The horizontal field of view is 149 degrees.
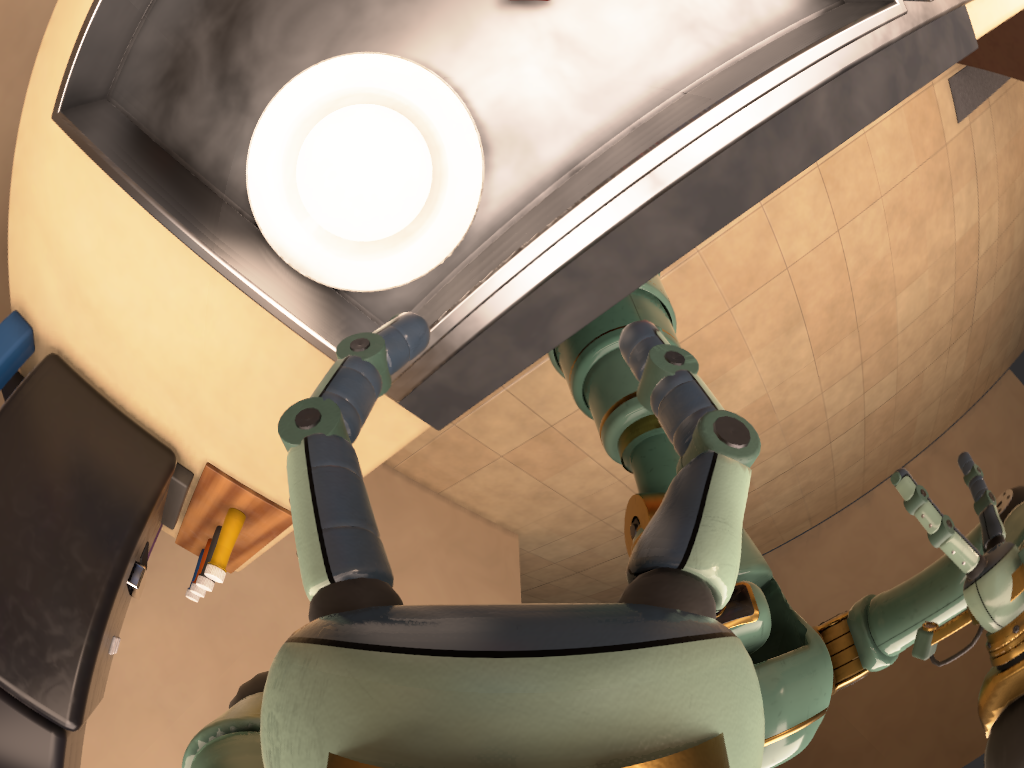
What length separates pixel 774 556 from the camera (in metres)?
2.983

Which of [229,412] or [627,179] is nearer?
[627,179]

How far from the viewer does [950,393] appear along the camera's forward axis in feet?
5.743

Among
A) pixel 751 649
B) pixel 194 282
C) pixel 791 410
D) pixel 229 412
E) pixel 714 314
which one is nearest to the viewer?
pixel 194 282

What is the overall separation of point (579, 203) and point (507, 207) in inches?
2.66

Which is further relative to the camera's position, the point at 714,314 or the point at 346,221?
the point at 714,314

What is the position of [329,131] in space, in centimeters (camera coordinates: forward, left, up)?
(19.3, 11.4, 15.8)

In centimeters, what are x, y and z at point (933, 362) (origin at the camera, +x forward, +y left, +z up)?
(153.6, -281.8, 14.4)

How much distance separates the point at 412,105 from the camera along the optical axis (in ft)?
0.594

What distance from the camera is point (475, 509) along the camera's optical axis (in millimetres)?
2149

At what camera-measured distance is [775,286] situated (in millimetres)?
1270

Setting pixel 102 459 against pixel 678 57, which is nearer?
pixel 678 57

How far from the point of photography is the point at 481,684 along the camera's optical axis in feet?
0.080

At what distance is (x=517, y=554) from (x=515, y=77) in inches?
94.04

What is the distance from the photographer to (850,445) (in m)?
2.003

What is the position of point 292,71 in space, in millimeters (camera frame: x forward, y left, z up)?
(165, 139, 197)

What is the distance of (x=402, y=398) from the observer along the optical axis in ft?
1.134

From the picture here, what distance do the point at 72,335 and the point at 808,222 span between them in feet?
6.356

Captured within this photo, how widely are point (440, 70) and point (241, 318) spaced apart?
0.262 meters

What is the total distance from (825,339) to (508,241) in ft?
6.262

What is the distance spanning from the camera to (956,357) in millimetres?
1511

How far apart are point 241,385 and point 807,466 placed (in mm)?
2931

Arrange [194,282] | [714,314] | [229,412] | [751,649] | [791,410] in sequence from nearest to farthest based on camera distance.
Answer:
[194,282] < [751,649] < [229,412] < [714,314] < [791,410]
